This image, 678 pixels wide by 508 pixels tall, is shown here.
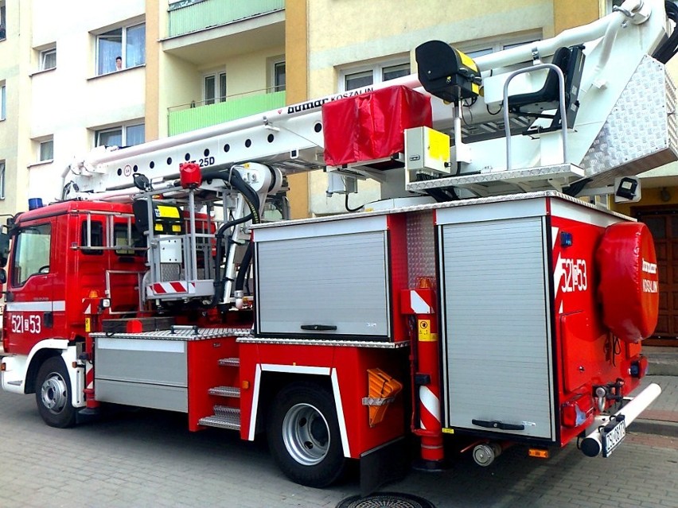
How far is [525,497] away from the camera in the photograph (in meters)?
5.32

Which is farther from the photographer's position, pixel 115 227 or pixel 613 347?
pixel 115 227

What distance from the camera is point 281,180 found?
7461 mm

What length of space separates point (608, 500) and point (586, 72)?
11.3 feet

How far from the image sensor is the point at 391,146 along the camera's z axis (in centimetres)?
554

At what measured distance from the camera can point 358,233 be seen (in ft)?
17.4

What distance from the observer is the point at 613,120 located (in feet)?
16.8

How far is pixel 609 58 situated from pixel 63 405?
23.1 feet

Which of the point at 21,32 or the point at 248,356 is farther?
the point at 21,32

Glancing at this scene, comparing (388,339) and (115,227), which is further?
(115,227)

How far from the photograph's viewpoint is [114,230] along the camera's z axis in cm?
821

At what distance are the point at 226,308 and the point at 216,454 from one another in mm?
1542

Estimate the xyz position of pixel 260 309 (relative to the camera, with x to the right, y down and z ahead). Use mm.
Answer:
(-714, 507, 5953)

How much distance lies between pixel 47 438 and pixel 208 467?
2529mm

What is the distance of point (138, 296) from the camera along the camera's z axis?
825cm

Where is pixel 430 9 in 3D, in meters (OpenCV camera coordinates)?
(1.68, -4.47, 11.95)

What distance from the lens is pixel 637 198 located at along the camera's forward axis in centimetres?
555

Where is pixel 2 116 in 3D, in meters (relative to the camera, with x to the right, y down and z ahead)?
(-11.00, -4.50, 21.39)

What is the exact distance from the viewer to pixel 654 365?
9.94m

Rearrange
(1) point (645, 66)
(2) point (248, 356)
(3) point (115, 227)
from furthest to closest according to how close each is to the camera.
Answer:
(3) point (115, 227) → (2) point (248, 356) → (1) point (645, 66)

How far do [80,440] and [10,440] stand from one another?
2.81 ft

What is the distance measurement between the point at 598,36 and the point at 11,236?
7.43 m

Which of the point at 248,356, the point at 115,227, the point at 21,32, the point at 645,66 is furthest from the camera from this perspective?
the point at 21,32
